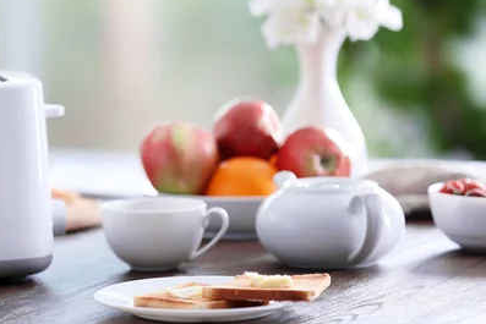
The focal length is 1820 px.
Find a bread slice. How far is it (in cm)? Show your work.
Pixel: (271, 294)
Endpoints: (203, 292), (329, 285)
Size in the image = sqrt((329 - 203)**2 + (292 - 285)**2) = 126 px
Actual size ~ 11.9 cm
Depth = focal length * actual size / size in the image = 1820 * 11.9 / 126 = 171.9 cm
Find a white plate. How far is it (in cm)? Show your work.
Pixel: (174, 316)
Endpoints: (96, 294), (289, 306)
Size in the image = sqrt((289 - 96)**2 + (306 - 294)**2) = 193 px
Actual size ~ 18.8 cm
Depth = focal length * actual size / size in the image = 1820 * 18.8 / 193 = 177.3 cm
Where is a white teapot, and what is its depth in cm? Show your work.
Pixel: (329, 221)
Endpoints: (256, 219), (403, 225)
Size in the image = sqrt((403 - 256)**2 + (225 - 219)**2) = 147 px
Actual size ~ 15.7 cm
Depth = focal length * actual size / size in the image = 1820 * 15.7 / 147 = 194.4 cm
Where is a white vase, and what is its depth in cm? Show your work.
Pixel: (325, 98)
Endpoints: (309, 44), (351, 175)
Size in the image = sqrt((351 - 309)**2 + (175 - 44)**2) = 138 px
Actual size ~ 17.9 cm
Depth = focal length * actual size / size in the image = 1820 * 17.9 / 138 = 236.1 cm
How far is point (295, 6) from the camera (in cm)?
234.6
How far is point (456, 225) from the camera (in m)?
2.039
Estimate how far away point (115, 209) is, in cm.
198.3
